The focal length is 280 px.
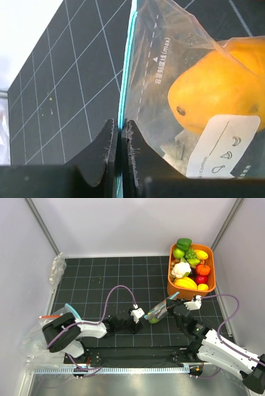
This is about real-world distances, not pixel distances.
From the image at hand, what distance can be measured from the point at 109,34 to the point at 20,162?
0.473 meters

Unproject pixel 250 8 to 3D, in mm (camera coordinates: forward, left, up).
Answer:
(292, -123, 96)

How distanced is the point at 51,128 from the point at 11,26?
0.305 metres

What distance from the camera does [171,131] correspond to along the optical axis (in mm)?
180

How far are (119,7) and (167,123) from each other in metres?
0.351

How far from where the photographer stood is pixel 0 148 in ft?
2.673

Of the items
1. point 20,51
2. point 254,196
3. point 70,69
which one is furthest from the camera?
point 20,51

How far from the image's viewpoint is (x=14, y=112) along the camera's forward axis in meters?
0.839

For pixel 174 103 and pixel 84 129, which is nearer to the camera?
pixel 174 103

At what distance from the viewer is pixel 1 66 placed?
0.849m

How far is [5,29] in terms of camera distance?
2.372ft

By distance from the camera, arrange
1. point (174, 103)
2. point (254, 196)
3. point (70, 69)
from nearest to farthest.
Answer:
point (254, 196) < point (174, 103) < point (70, 69)

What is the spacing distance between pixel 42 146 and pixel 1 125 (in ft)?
0.885

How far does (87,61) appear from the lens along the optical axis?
540 millimetres

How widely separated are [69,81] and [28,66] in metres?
0.269

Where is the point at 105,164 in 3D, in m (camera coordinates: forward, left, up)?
(0.088, 0.008, -0.021)

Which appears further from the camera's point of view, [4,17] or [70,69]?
[4,17]

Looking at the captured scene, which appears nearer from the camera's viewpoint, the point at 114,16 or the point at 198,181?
the point at 198,181

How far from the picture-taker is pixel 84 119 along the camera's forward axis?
0.520 m

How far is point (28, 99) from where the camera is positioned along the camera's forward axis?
0.761 metres

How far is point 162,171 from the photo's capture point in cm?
8.2

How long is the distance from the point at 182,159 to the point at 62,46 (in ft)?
1.672

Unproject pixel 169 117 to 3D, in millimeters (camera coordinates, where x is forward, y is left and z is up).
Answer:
(176, -23, -12)
